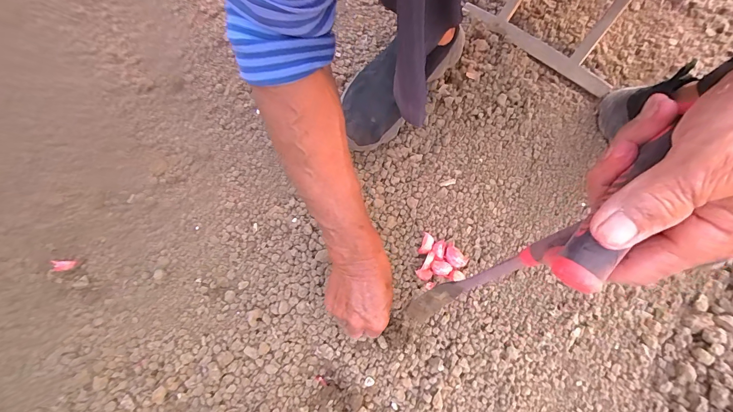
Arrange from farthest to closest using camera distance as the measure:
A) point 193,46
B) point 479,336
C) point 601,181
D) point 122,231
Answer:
point 193,46 > point 122,231 > point 479,336 > point 601,181

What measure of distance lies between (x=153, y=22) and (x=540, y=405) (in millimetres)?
883

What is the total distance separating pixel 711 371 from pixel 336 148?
1.821ft

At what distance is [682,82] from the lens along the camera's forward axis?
438mm

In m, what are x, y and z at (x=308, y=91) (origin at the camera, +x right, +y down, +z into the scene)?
(-0.051, -0.101, 0.296)

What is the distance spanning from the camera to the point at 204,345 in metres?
0.469

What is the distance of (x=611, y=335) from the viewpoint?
457mm

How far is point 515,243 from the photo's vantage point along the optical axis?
1.630 ft

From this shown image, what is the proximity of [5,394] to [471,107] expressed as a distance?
80.5 centimetres

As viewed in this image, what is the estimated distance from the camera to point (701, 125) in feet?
0.467

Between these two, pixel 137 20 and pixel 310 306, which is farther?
pixel 137 20

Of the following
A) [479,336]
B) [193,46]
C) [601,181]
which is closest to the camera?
[601,181]

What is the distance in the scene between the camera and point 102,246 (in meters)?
0.509

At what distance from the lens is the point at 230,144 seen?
0.549m

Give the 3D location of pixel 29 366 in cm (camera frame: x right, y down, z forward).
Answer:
(-47.7, 22.8, 47.3)

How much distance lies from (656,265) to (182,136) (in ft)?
2.014

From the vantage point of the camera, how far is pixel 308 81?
0.961 ft

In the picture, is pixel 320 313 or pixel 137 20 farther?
pixel 137 20

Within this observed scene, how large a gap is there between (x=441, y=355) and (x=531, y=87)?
0.443 m

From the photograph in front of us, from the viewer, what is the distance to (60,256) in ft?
1.690

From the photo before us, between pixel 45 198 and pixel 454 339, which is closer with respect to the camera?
pixel 454 339

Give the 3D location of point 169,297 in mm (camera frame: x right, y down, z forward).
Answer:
(-290, 135, 492)

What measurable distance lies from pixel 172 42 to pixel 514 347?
2.446 ft
